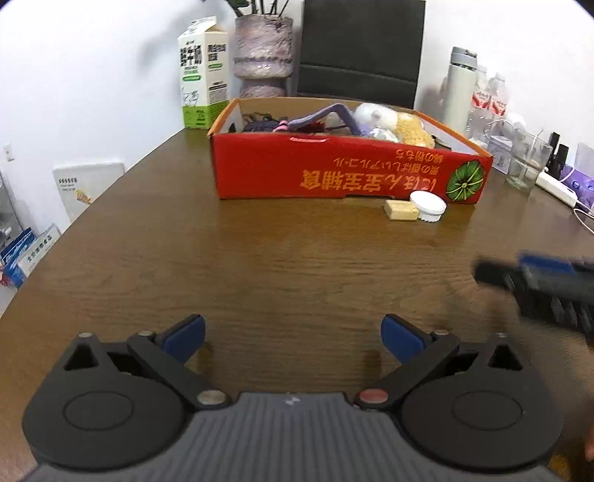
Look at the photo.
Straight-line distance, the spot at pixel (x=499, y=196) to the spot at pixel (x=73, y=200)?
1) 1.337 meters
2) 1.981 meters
1) 1.337 meters
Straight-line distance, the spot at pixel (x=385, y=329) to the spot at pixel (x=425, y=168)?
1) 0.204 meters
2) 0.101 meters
1) 0.204 meters
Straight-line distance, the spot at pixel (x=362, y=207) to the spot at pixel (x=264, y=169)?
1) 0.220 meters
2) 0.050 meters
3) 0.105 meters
3) 0.105 meters
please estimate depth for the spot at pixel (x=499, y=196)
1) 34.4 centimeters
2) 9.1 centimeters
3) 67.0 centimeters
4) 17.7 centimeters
1) 34.4 centimeters
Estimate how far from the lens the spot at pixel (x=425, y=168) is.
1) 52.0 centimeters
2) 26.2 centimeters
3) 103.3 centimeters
2) 26.2 centimeters
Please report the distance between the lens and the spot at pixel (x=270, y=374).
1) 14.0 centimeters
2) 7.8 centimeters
1) 14.0 centimeters
